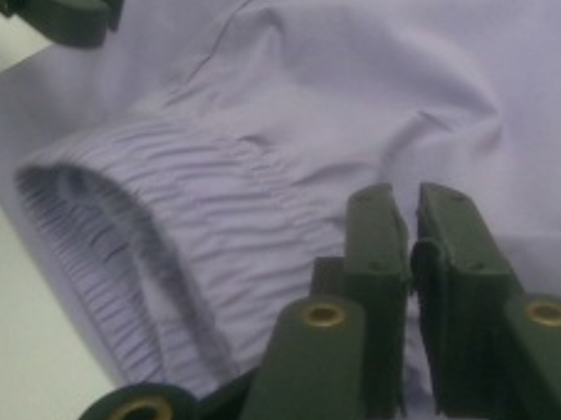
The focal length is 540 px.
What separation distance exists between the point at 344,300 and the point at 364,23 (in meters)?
0.143

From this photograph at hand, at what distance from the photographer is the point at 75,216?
17.6 cm

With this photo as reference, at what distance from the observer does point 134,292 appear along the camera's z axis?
16.3cm

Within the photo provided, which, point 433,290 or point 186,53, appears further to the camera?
point 186,53

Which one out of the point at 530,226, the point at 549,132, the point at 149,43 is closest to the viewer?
the point at 530,226

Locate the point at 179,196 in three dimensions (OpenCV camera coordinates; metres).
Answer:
(-0.026, -0.004, 0.145)

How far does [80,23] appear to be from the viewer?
14.8 cm

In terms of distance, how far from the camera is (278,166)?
0.546ft

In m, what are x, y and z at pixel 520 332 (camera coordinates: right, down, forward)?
(0.030, 0.015, 0.064)

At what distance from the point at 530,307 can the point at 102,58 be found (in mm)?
203

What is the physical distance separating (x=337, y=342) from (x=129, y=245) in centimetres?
11.2

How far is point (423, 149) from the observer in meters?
0.166

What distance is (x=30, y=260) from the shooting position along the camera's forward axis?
19.1 cm

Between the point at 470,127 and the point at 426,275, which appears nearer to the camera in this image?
the point at 426,275

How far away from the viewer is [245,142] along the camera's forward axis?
17.5 centimetres

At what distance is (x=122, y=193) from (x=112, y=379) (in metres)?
0.051

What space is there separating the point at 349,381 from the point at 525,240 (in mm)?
80

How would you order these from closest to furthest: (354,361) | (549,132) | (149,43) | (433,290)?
(354,361)
(433,290)
(549,132)
(149,43)

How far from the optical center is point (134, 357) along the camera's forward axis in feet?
0.494

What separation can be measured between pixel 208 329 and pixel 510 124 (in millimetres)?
110

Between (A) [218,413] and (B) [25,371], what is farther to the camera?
(B) [25,371]

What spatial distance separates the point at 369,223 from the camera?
93 millimetres

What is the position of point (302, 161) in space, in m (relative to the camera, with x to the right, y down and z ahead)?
(0.007, -0.015, 0.166)
